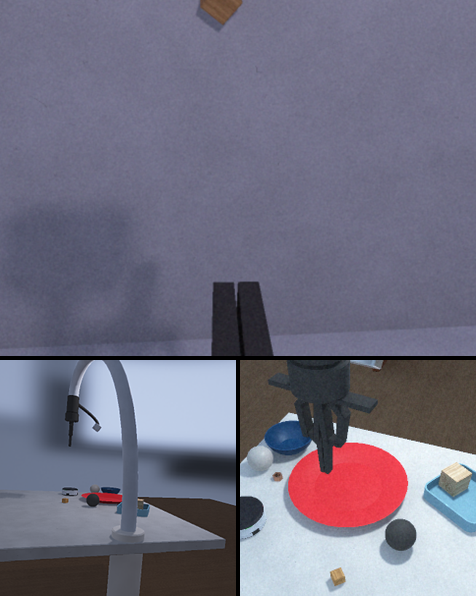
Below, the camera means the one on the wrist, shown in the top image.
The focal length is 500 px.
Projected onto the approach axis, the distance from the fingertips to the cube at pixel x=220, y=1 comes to 230 millimetres.
